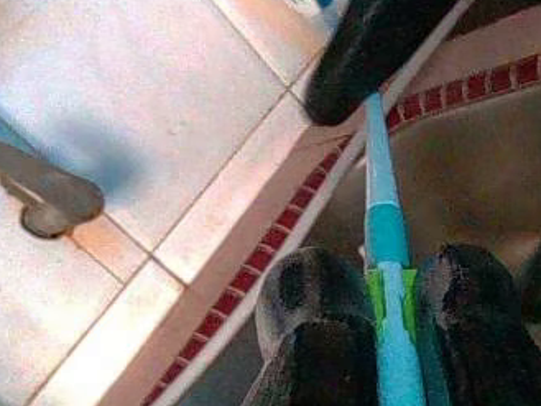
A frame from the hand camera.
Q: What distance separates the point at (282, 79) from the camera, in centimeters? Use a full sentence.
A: The camera is separated from the point at (282, 79) by 58.7 centimeters.
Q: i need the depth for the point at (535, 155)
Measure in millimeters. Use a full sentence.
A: The point at (535, 155) has a depth from the camera of 421 millimeters.
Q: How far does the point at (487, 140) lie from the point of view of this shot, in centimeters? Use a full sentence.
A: The camera is separated from the point at (487, 140) by 43.7 centimeters.
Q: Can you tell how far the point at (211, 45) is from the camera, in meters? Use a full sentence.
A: Measured from the camera, the point at (211, 45) is 0.557 meters away.
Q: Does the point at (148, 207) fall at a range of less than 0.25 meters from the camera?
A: no
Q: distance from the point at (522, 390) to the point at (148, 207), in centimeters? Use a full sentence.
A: The Euclidean distance from the point at (522, 390) to the point at (148, 207) measures 46.2 centimeters.
